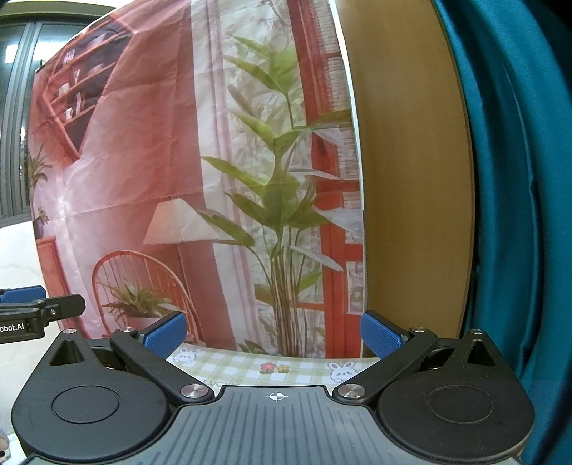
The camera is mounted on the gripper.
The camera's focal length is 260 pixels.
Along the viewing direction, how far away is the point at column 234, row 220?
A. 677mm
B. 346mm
A
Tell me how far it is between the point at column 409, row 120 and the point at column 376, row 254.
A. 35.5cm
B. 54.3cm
A
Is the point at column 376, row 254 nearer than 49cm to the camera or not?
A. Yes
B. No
B
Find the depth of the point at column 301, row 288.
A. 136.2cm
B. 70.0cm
B
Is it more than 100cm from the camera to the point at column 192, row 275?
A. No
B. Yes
A
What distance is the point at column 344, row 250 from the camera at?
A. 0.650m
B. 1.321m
A
